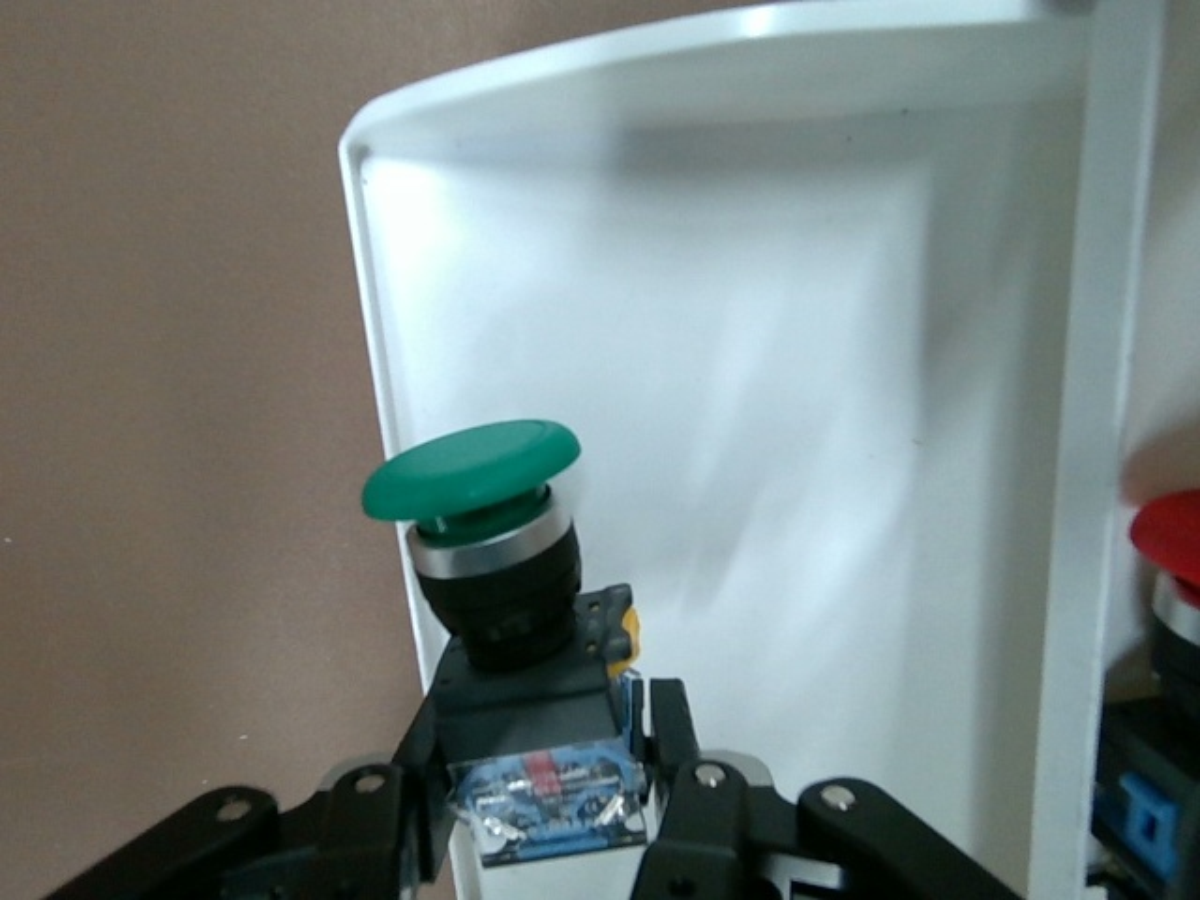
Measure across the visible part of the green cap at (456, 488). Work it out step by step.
Physical size: about 4.1 cm
Opposite edges: (367, 515), (579, 451)
Size in the image = sqrt((579 - 367)^2 + (515 - 451)^2) = 221 px
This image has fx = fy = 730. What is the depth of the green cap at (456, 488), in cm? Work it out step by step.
Depth = focal length * physical size / size in the image = 730 * 4.1 / 221 = 13.5 cm
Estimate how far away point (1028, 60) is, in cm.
18.5
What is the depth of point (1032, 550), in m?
0.241
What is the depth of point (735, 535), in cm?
25.0
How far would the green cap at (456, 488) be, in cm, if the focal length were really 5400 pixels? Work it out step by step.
Depth = focal length * physical size / size in the image = 5400 * 4.1 / 221 = 100.2 cm
